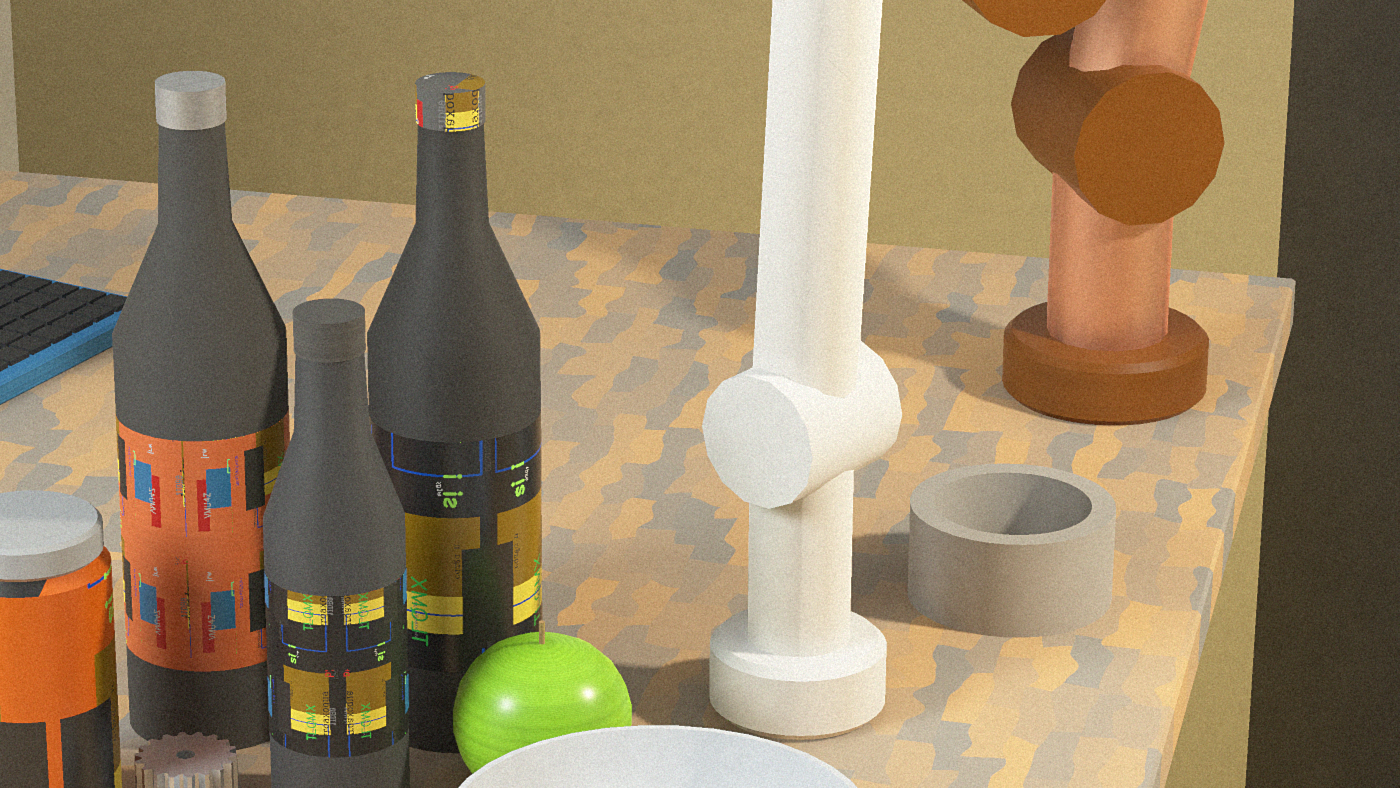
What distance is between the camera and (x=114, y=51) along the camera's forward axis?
573.2 centimetres

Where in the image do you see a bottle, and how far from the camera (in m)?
(197, 441), 1.850 m

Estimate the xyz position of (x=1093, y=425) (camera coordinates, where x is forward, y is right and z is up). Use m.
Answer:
(2.274, 0.209, -0.017)

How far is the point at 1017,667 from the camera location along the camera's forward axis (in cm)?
199.5

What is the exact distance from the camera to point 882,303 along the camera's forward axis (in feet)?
8.013

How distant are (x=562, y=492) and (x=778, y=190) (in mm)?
381

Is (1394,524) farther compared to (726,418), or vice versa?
(1394,524)

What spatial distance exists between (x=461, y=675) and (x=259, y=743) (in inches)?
3.90

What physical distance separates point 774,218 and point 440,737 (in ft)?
0.912

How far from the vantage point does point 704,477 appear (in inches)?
86.73

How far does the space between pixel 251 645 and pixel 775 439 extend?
0.250 m

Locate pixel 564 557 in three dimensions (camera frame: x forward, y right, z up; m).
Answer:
(2.107, -0.067, -0.081)

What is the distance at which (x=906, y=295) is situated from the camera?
2455 mm

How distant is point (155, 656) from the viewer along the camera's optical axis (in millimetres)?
1895

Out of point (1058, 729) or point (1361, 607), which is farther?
point (1361, 607)

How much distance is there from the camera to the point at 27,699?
1785 millimetres

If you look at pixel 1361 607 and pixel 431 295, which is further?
pixel 1361 607

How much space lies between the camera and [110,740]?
1819 mm
